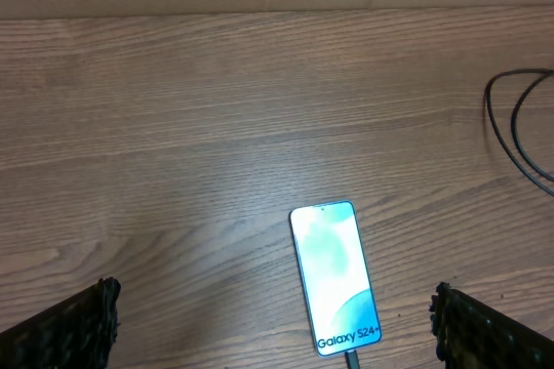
The distance from the fingertips to the phone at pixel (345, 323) is 29.3 cm.
